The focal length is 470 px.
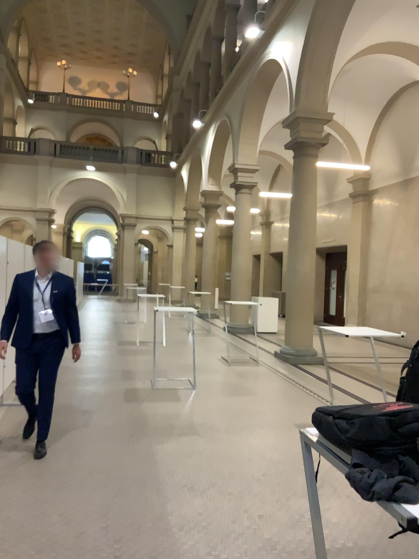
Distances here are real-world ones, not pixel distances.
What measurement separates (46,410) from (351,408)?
338 centimetres

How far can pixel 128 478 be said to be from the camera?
3.57 m

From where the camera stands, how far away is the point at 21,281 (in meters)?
4.10

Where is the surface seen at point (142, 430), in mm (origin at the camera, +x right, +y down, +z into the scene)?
(-657, 1541, 4609)

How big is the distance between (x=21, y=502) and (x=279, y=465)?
1.99 metres

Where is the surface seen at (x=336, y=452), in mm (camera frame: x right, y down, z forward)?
(348, 487, 1280)

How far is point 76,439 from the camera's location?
432 cm

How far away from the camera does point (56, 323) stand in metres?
4.05

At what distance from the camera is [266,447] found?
14.0ft

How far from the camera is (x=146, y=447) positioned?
4.19m

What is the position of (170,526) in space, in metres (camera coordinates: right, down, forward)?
(-0.24, 1.58, 2.94)

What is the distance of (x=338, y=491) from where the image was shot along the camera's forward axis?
11.6 feet

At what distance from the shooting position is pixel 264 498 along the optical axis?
10.9 ft

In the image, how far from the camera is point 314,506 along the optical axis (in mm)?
2082
